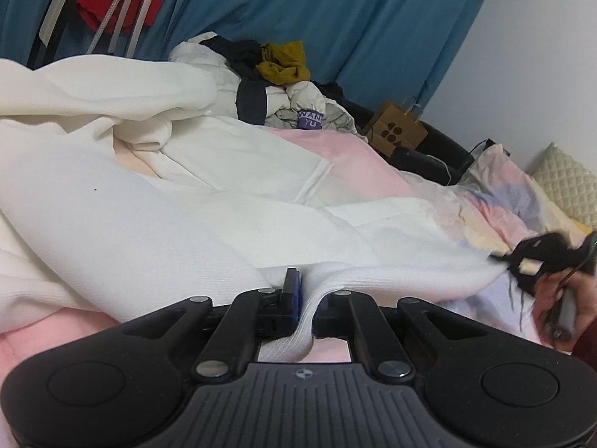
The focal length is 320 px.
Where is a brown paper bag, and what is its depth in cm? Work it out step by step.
Location: (392, 127)
Edges: (375, 113), (417, 145)
Apparent size = sqrt((417 - 375)^2 + (145 - 113)^2) = 53 px
Actual size: about 31.8 cm
Depth = focal length * actual size / apparent size = 320 * 31.8 / 53 = 192.0 cm
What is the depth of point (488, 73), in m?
1.682
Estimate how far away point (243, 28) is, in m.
1.344
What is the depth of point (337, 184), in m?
0.548
